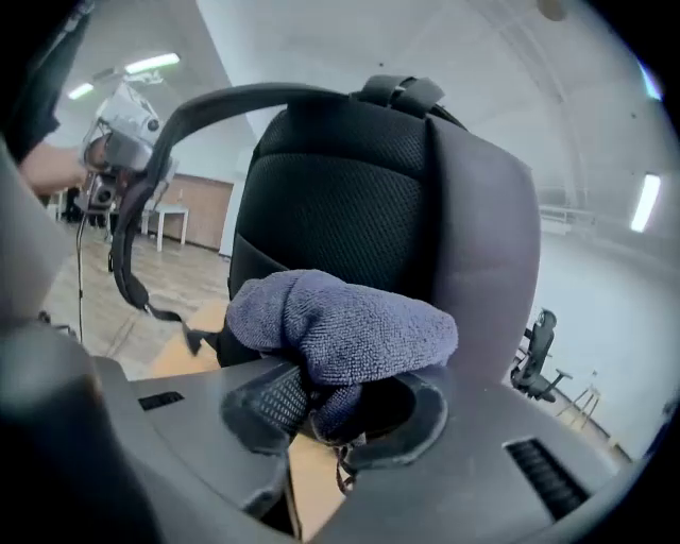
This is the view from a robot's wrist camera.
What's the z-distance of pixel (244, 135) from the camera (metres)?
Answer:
The range from the camera to pixel (244, 135) is 1.822 metres.
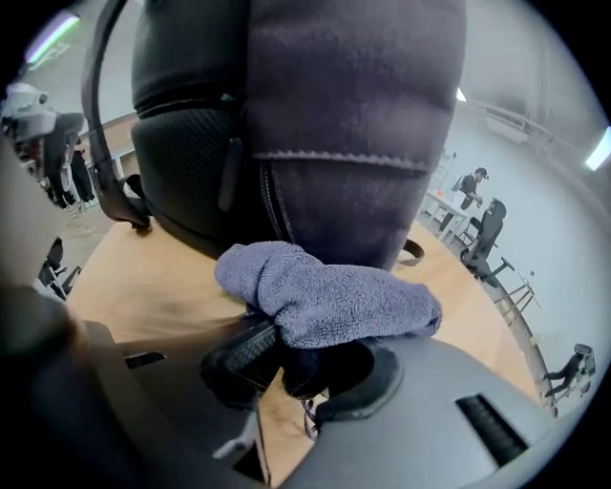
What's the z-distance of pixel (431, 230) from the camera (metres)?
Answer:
The range from the camera to pixel (431, 230) is 2.445 metres.
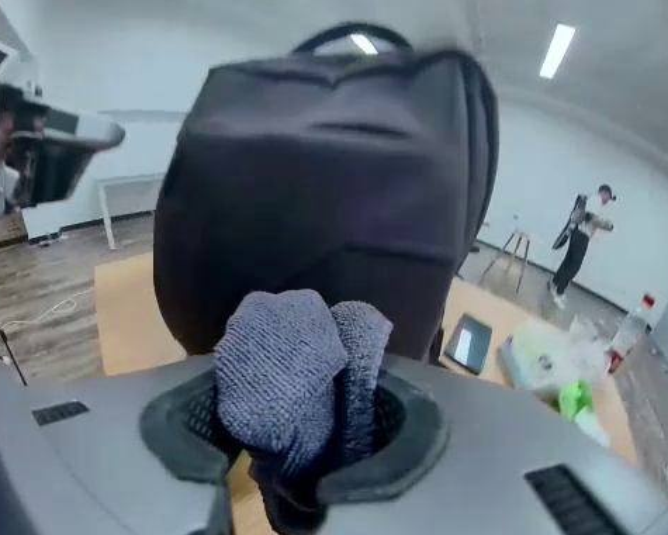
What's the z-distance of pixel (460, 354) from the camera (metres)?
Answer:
The range from the camera to pixel (460, 354) is 0.385 metres.
